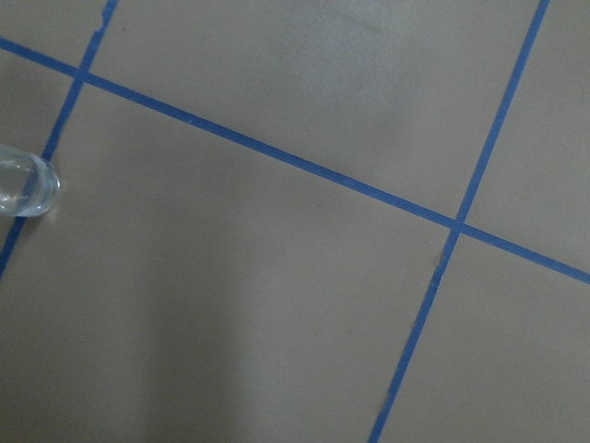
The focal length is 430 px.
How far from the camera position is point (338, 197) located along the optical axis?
42.8 cm

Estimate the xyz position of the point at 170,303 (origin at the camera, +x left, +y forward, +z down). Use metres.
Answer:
(0.123, 0.416, 0.081)

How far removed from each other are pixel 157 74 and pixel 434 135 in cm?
28.2

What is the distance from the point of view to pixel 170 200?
0.42m

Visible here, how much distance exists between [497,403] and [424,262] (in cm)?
16.6

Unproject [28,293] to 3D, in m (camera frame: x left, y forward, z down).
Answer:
(0.256, 0.406, 0.071)

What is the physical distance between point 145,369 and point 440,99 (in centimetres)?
39.8

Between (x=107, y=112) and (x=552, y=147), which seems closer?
(x=107, y=112)

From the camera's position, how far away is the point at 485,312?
0.44 m

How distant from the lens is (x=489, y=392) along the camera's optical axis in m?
0.44

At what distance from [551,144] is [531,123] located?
0.102ft

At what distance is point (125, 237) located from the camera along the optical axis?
413mm

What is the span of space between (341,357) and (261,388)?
0.279 ft

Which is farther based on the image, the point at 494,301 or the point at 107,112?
the point at 494,301

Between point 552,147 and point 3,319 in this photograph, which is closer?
point 3,319

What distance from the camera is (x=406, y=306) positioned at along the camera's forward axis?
1.419 ft

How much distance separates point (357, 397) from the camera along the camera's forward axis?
429mm

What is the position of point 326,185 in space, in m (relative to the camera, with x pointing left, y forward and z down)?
(-0.031, 0.427, -0.034)

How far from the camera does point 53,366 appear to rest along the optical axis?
408mm

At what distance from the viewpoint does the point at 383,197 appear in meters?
0.43

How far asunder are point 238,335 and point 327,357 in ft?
0.30
